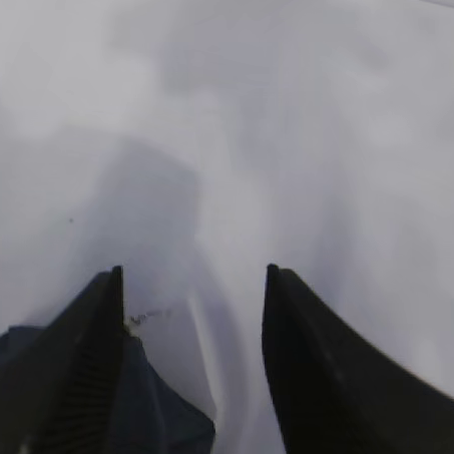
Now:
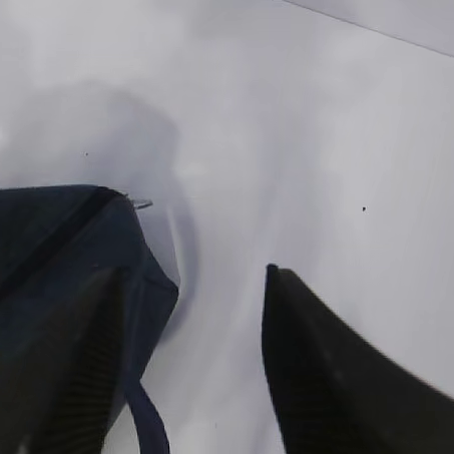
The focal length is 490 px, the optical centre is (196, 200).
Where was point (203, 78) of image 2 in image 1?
[228, 101]
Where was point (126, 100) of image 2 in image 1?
[122, 141]
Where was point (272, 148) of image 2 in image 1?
[334, 196]
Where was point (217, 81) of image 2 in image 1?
[248, 104]
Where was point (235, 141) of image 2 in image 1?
[279, 189]
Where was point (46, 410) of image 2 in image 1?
on the gripper
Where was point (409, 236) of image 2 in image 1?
out of view
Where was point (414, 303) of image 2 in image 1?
out of view
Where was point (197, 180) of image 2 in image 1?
[231, 251]
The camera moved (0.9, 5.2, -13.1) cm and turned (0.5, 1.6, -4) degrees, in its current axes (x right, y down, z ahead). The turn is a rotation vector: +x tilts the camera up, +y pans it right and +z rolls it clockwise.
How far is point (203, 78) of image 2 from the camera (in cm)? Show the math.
Same point in image 1: (228, 101)
Lens distortion: small
Without the rotation = (228, 101) rotated by (-0.5, -1.6, 4) degrees = (221, 108)
Shift in y = 108 - 78 = 30 px
Pixels from centre = 108 - 200 = -92 px
Depth = (focal length * move down - pixels from centre * move ahead) / shift = (490 * 5.2 - (-92) * (-13.1)) / 30 = (2548 - 1205.2) / 30 = 1342.8 / 30 = 44.8 cm
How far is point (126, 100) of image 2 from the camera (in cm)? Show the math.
Same point in image 1: (122, 141)
Lens distortion: small
Without the rotation = (122, 141) rotated by (-0.5, -1.6, 4) degrees = (112, 140)
Shift in y = 140 - 100 = 40 px
Pixels from centre = 140 - 200 = -60 px
Depth = (focal length * move down - pixels from centre * move ahead) / shift = (490 * 5.2 - (-60) * (-13.1)) / 40 = (2548 - 786) / 40 = 1762 / 40 = 44.0 cm
